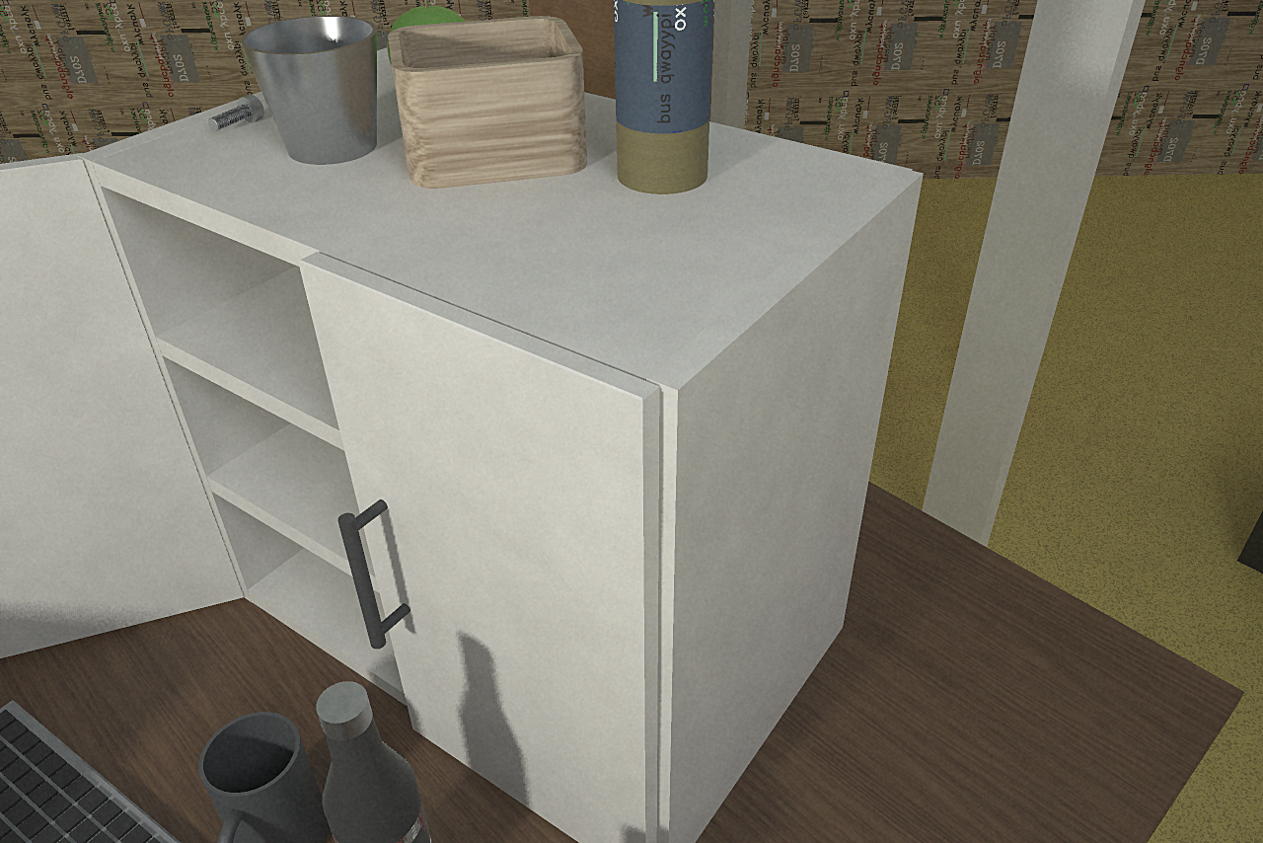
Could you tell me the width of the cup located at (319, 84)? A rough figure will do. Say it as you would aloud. Seven centimetres.
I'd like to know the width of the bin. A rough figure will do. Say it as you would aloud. Twelve centimetres.
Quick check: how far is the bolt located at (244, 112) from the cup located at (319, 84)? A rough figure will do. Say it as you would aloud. Thirteen centimetres.
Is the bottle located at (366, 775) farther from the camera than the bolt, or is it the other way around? The bolt.
